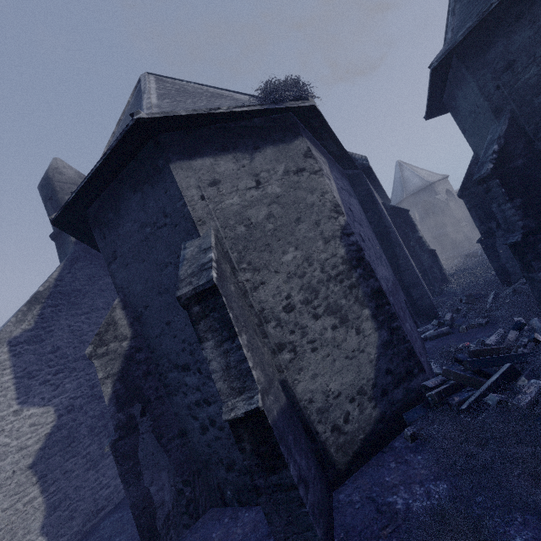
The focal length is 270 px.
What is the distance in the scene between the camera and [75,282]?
32.2ft

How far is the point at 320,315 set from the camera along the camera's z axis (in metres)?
5.45

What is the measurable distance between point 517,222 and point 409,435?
5779 millimetres

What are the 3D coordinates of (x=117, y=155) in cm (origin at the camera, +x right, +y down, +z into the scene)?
(-300, -225, 532)

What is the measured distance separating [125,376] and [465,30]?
36.3ft

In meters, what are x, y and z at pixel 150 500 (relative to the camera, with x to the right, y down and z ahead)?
(-2.35, 4.50, 5.28)

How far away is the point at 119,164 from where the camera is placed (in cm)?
563

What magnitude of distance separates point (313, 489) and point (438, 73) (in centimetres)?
1047

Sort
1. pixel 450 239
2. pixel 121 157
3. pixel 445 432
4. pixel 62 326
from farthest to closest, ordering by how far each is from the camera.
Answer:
pixel 450 239 > pixel 62 326 > pixel 121 157 > pixel 445 432

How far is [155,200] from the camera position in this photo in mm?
5582

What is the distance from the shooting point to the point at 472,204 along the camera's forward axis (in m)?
9.79

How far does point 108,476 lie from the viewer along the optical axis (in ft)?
26.6

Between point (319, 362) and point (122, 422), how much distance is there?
415 cm

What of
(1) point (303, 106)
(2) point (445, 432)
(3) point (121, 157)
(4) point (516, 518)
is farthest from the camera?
(1) point (303, 106)

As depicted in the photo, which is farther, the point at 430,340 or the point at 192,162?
the point at 430,340

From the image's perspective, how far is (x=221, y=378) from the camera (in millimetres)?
3984

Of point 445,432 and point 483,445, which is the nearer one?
point 483,445

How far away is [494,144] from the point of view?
22.4ft

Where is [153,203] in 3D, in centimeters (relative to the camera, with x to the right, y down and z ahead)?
(-243, -139, 561)

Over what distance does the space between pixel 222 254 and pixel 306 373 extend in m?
2.73

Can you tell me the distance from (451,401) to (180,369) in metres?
5.28

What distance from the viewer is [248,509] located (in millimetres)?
5203

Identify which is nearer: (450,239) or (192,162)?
(192,162)
